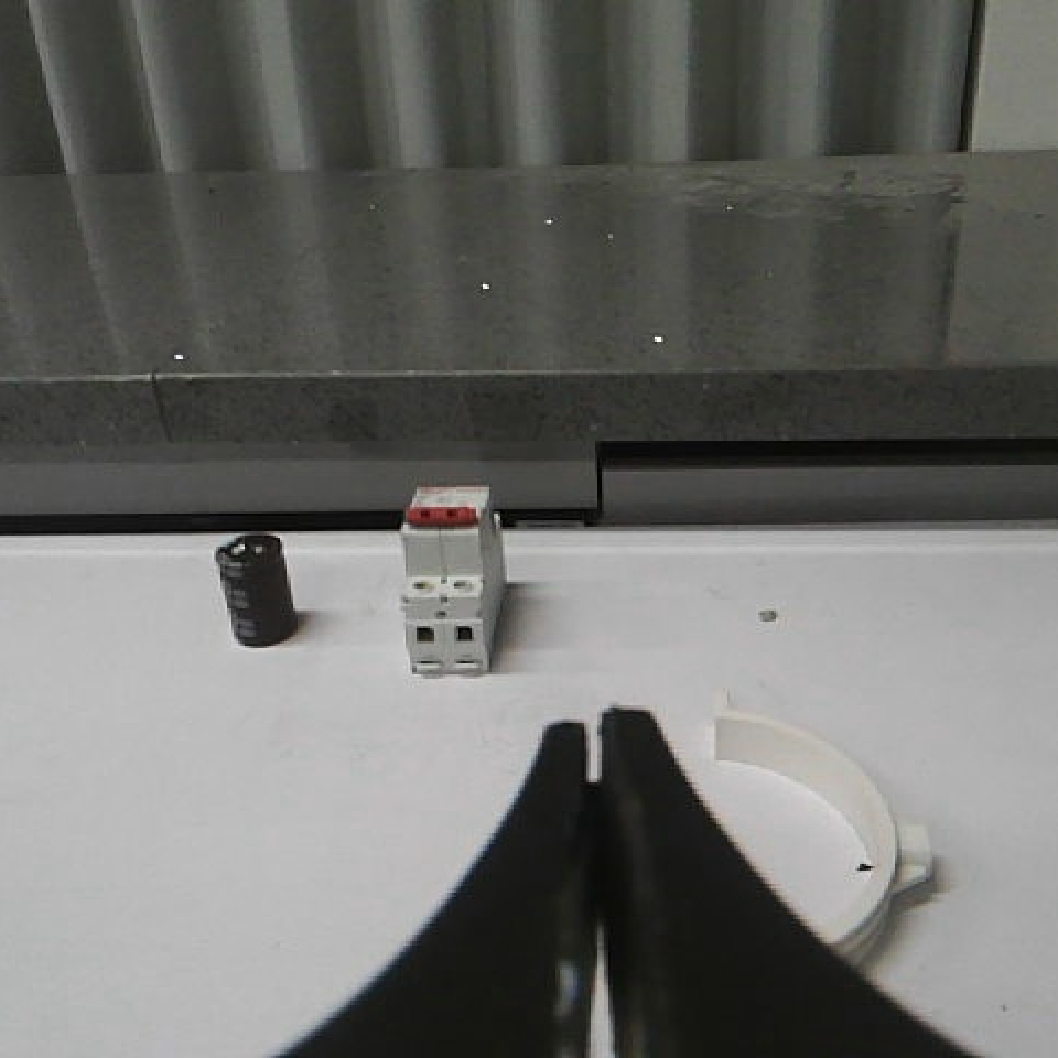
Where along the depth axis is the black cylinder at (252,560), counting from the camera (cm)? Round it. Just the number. 50
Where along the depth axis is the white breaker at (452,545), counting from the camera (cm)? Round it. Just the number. 48
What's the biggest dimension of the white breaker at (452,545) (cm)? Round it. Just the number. 8
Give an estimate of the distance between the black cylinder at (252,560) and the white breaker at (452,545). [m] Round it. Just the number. 0.10
